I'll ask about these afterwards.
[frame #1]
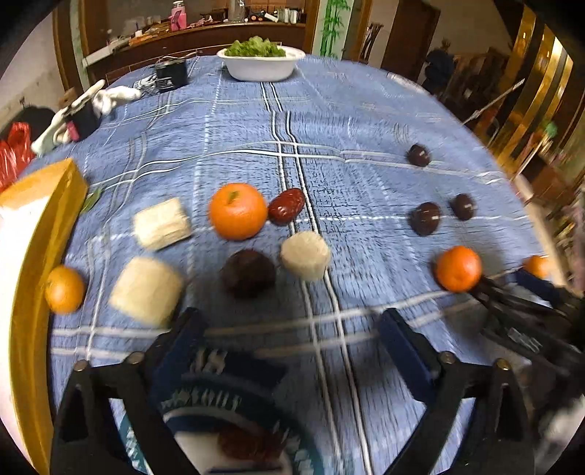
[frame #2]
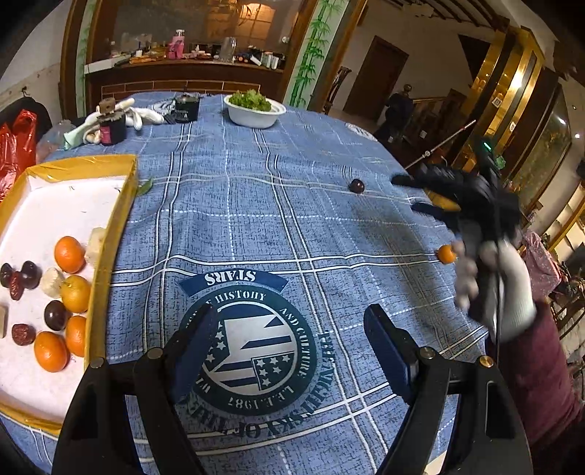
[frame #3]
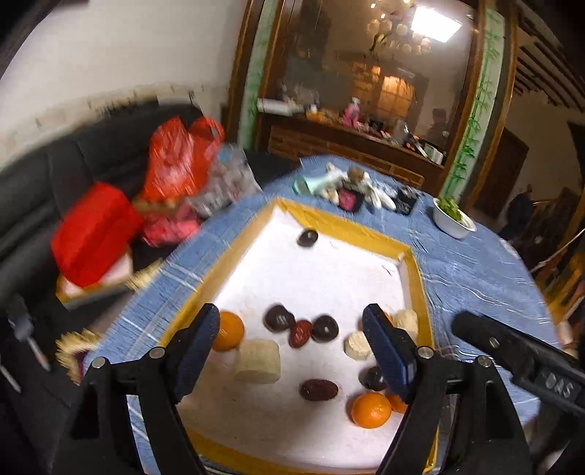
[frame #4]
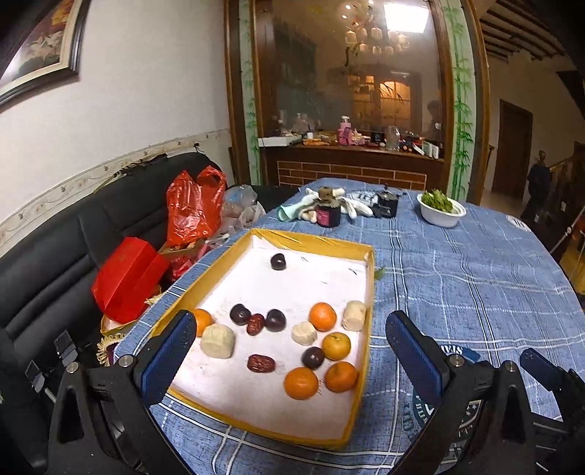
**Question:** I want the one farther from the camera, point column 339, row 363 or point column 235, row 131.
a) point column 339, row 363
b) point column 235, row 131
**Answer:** b

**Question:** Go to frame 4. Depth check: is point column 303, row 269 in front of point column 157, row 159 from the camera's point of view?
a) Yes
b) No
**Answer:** a

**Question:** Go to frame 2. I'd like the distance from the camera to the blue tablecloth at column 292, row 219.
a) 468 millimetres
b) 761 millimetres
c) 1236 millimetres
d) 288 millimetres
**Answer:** d

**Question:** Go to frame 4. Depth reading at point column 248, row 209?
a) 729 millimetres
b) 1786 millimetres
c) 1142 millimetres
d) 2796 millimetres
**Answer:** c

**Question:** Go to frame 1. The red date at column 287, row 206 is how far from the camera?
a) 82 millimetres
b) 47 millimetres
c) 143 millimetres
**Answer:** c

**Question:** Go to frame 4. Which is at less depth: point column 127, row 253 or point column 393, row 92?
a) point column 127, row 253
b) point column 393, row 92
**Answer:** a

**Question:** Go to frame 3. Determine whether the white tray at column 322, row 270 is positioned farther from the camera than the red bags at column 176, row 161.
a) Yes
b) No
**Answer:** b

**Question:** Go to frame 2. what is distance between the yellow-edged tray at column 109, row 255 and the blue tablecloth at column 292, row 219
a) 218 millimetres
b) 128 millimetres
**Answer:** a

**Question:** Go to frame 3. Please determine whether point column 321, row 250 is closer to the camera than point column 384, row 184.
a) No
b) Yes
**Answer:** b

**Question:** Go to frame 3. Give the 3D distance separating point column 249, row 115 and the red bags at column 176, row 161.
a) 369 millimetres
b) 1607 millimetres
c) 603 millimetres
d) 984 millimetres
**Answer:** d

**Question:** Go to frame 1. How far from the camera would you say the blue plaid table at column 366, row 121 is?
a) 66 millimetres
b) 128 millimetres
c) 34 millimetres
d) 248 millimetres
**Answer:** d

